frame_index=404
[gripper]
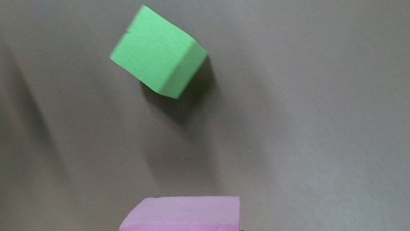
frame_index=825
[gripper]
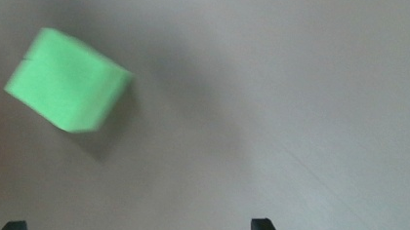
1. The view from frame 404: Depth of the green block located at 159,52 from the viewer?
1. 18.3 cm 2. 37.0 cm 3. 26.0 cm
3. 26.0 cm
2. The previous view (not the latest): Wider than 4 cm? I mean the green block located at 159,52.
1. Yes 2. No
1. Yes
